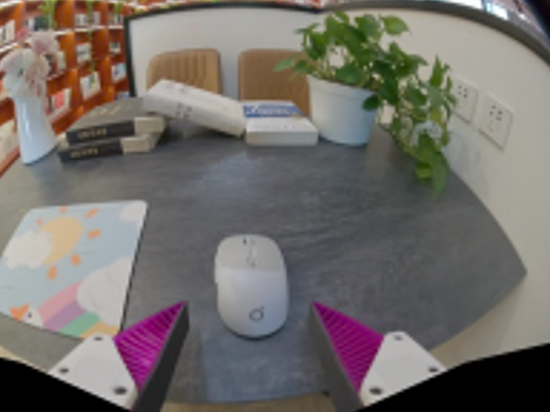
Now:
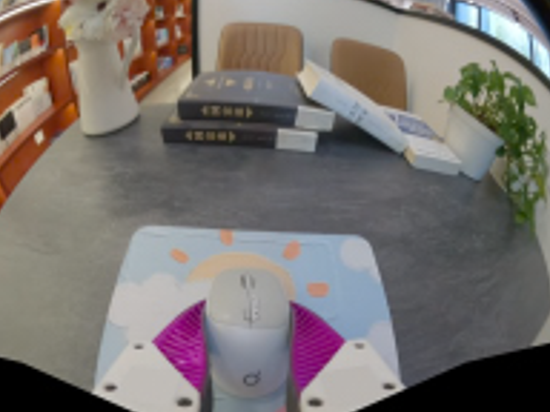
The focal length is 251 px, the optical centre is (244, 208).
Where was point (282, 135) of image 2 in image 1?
[125, 143]
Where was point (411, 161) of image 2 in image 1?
[247, 140]
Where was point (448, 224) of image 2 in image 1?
[261, 185]
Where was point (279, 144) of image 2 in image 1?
[125, 149]
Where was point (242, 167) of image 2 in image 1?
[94, 169]
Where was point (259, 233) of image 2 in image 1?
[80, 205]
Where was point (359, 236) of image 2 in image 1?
[143, 200]
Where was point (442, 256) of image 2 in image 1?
[231, 211]
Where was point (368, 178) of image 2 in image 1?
[184, 161]
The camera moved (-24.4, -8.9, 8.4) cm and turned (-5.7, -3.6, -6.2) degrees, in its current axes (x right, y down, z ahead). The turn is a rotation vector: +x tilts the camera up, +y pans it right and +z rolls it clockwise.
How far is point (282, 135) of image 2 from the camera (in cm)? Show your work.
In image 1: (125, 143)
Lens distortion: too large to triangulate
Depth by eye ~ 35.4 cm
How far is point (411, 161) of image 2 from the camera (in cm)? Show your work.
In image 1: (247, 140)
Lens distortion: too large to triangulate
Depth by eye ~ 36.5 cm
